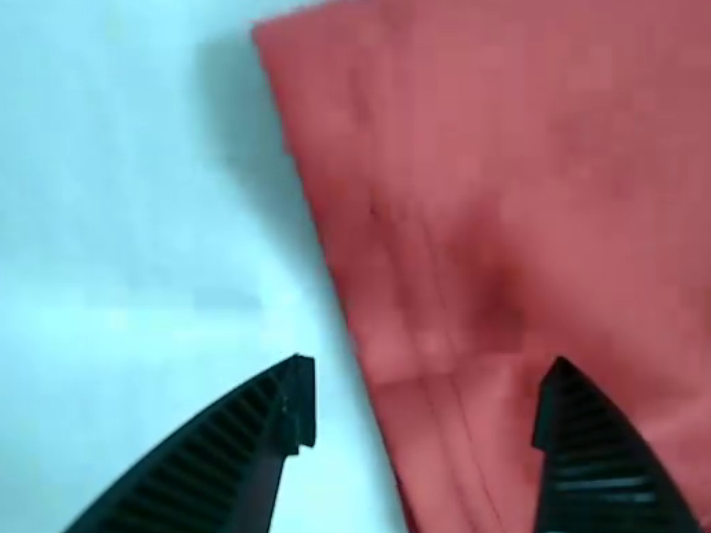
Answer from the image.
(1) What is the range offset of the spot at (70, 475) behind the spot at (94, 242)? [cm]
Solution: 3.1
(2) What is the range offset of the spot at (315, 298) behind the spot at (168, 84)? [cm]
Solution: 2.4
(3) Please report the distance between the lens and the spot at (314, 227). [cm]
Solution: 12.7
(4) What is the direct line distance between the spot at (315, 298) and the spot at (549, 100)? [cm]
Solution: 6.1
